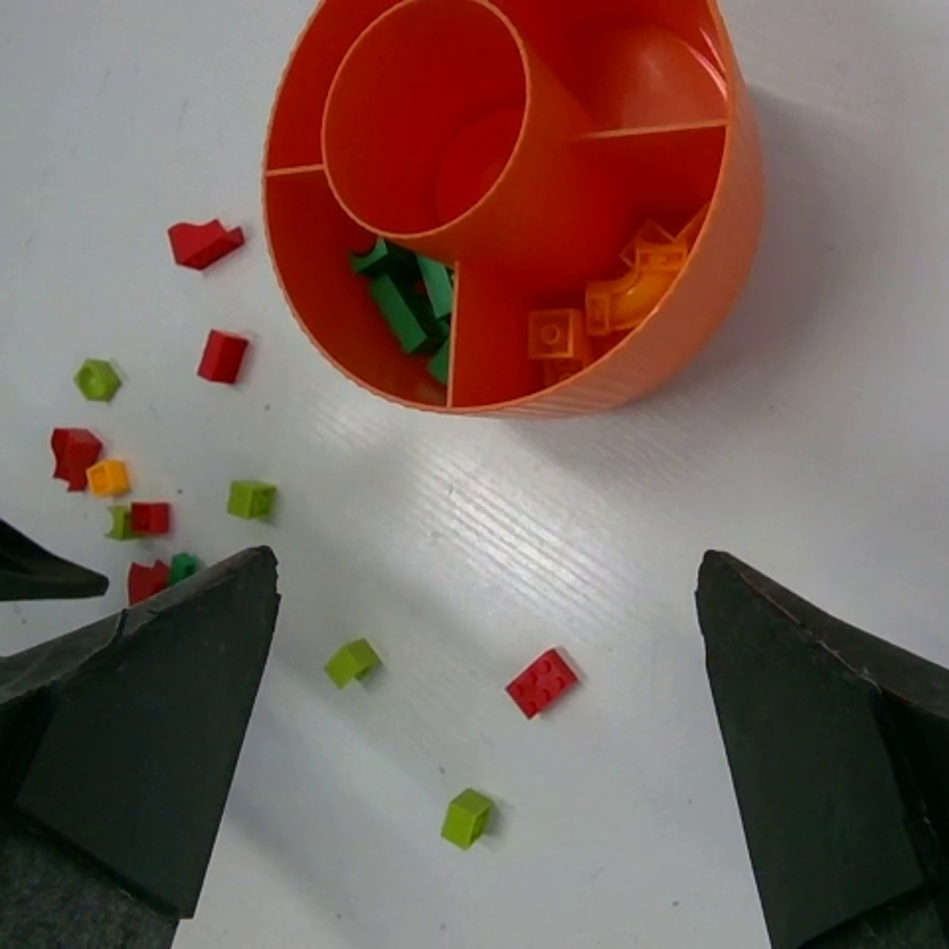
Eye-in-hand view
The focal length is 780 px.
Operator: Compare the round orange plastic bowl located at (414,159) and the small dark green plastic brick located at (97,380): which one is closer to the gripper's fingertips?
1: the round orange plastic bowl
2: the small dark green plastic brick
Robot: 1: the round orange plastic bowl
Operator: Looking at the image, are the gripper's fingertips to the left or to the right of the small green lego located at (467,811)?
1: left
2: right
Robot: 2: right
Operator: If the small green lego located at (467,811) were slid to the small dark green plastic brick located at (97,380), which way would it move in the image, down or up?
1: down
2: up
Robot: 2: up
